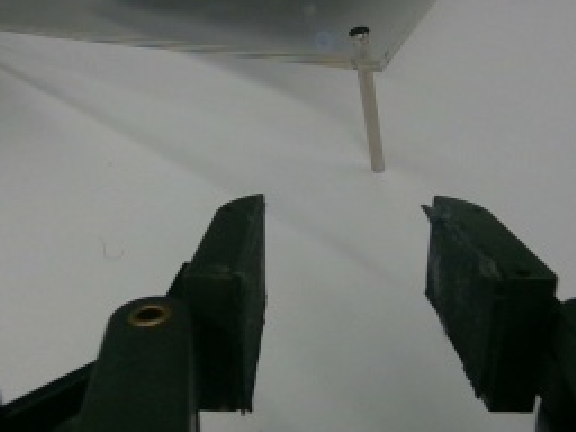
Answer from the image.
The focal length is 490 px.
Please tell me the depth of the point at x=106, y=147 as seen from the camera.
9.9 in
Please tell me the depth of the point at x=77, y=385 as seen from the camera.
2.7 in
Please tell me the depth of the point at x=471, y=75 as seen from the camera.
10.6 in
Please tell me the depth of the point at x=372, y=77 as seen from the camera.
7.8 in
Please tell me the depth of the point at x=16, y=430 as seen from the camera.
2.6 in
